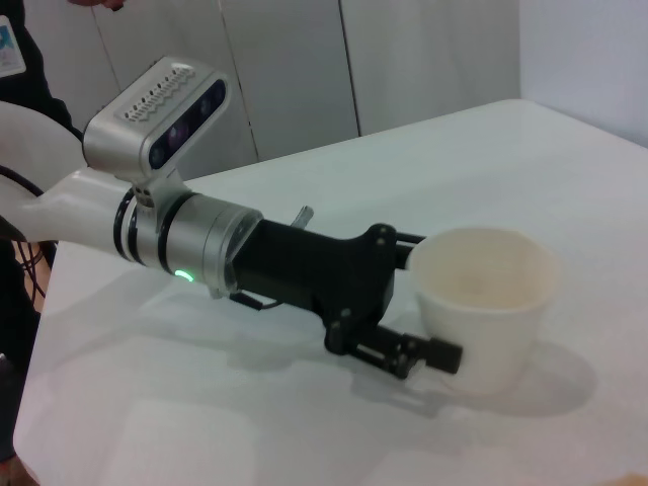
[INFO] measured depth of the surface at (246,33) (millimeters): 2066
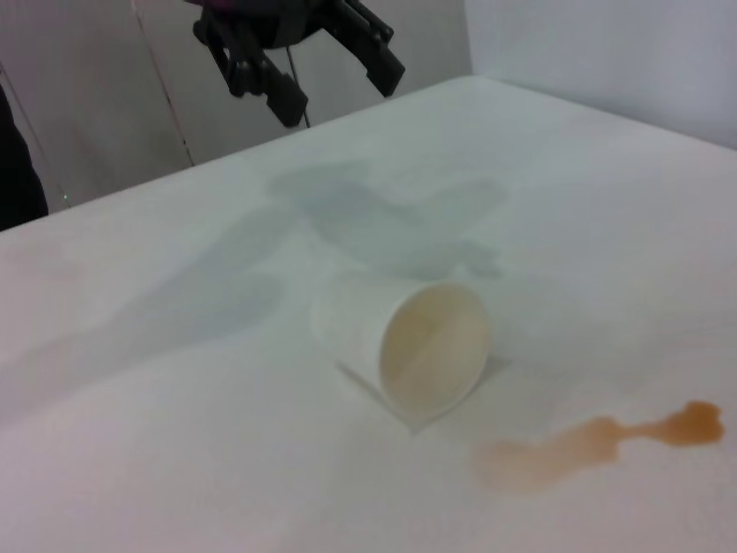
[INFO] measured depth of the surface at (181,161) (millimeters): 2232
